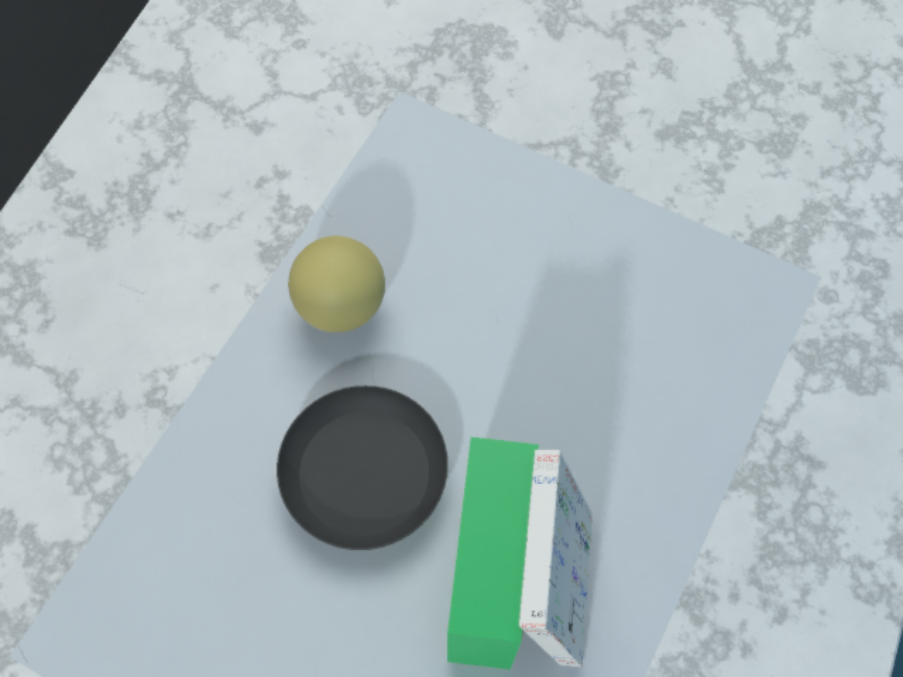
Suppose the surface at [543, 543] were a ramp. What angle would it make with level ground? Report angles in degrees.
15
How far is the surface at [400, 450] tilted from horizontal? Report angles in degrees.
0
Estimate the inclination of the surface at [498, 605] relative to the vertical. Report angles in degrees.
90
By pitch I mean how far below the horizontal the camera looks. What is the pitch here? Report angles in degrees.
65
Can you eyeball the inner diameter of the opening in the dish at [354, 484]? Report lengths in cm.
10.9
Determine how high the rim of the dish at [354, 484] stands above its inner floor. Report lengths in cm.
1.6
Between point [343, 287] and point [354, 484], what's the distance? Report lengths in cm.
13.1
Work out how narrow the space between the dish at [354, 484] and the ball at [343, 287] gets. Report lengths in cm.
4.0
